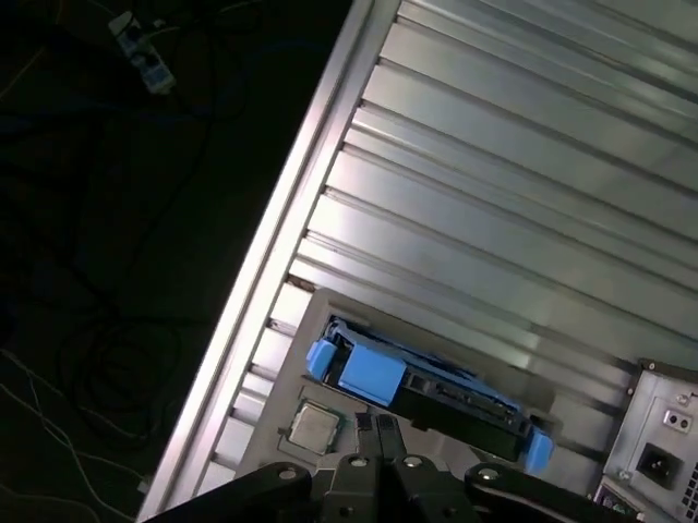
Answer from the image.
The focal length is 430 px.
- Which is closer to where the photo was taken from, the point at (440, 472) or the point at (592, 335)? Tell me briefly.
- It's the point at (440, 472).
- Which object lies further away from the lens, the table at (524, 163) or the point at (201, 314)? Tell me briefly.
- Farther: the point at (201, 314)
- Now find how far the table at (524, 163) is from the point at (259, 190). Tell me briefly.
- Best guess: 91.8 cm.
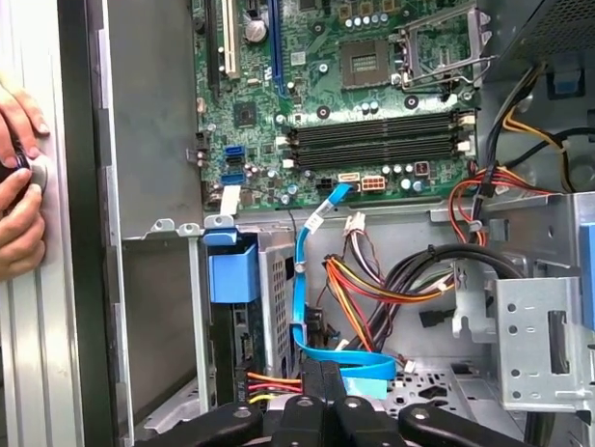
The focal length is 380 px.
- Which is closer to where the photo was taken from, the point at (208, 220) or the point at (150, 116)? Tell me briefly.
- It's the point at (208, 220).
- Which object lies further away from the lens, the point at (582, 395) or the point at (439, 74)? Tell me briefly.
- Farther: the point at (439, 74)
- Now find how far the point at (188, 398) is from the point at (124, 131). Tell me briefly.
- Best guess: 18.7 cm.
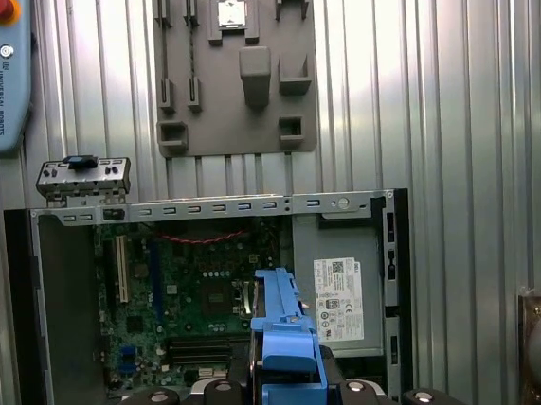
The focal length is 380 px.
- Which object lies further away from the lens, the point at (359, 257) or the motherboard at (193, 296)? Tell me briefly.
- Farther: the motherboard at (193, 296)
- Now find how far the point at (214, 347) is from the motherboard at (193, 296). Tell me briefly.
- Best guess: 7.3 cm.
